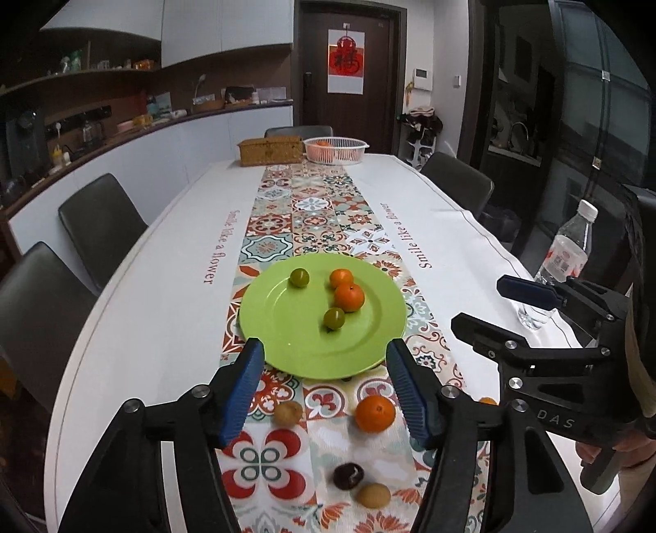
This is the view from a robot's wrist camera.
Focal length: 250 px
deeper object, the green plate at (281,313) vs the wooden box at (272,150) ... The wooden box
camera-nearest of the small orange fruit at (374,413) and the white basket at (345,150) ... The small orange fruit
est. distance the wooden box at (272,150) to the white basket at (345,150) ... 11.2 inches
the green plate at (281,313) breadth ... 8.4 inches
